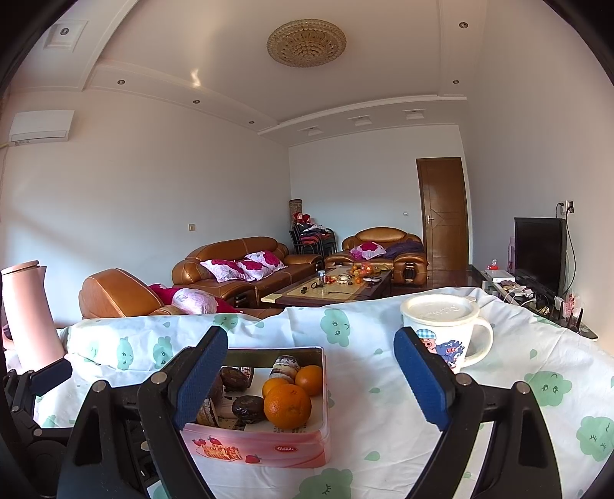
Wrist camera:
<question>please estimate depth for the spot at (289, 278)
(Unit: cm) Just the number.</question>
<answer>297.6</answer>
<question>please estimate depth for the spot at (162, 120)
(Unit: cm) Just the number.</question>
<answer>214.3</answer>
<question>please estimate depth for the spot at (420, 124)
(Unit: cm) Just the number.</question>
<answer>354.8</answer>
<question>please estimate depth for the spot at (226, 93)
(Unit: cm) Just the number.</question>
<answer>240.6</answer>
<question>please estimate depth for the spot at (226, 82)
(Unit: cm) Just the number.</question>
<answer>216.0</answer>
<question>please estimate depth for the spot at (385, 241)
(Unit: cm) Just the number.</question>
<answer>386.0</answer>
